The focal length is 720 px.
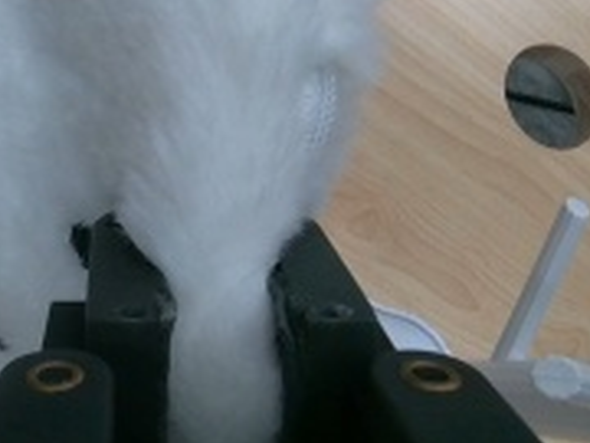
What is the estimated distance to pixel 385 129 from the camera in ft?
1.037

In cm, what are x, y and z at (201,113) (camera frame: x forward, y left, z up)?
(8.8, 1.2, 1.3)

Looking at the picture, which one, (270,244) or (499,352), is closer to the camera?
(270,244)

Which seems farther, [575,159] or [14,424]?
[575,159]

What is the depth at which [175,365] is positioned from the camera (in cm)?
8.2

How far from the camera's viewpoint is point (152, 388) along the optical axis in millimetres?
78

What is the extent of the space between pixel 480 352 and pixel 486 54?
5.20 inches

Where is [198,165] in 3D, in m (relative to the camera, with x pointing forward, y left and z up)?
(0.088, 0.012, 0.007)

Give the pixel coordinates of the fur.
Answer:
(77, 80)

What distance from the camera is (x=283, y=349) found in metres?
0.085

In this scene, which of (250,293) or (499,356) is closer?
(250,293)

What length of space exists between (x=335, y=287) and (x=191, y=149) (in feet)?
0.079

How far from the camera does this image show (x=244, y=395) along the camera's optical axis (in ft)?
0.276

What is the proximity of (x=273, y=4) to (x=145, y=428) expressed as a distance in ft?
0.176

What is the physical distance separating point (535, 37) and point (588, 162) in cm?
6.1

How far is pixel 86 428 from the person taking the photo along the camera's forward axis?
0.203 ft

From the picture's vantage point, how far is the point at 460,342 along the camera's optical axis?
12.19 inches

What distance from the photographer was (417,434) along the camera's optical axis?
66 millimetres
